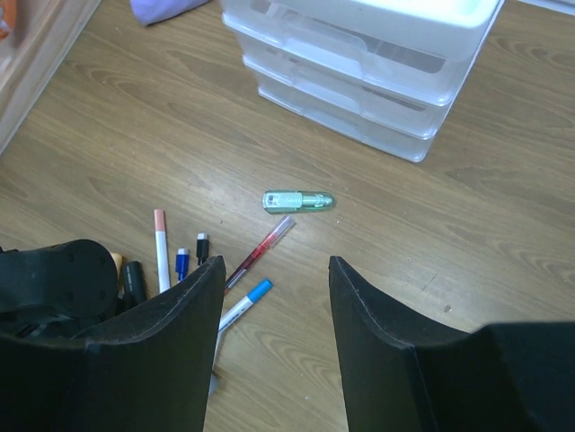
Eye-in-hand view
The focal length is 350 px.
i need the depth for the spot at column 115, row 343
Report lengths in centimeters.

Maybe 6.2 cm.

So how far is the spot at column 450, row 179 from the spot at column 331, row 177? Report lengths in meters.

It comes to 0.139 m.

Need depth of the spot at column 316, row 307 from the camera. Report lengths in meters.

Somewhere near 0.410 m.

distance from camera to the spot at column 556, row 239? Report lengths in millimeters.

Roughly 376 mm.

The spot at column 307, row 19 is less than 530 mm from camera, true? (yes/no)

Yes.

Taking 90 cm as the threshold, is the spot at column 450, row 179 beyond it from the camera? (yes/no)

No.

